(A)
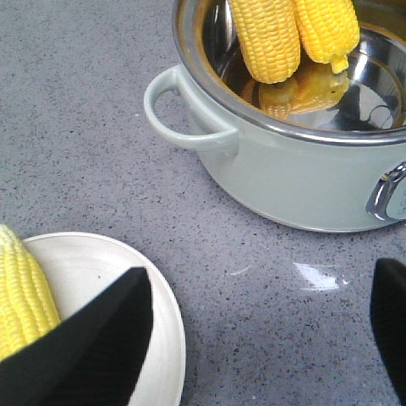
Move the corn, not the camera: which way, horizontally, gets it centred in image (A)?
left
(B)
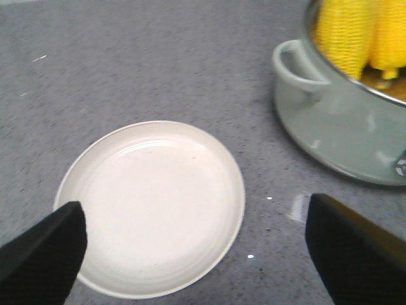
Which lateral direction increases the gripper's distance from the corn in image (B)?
left
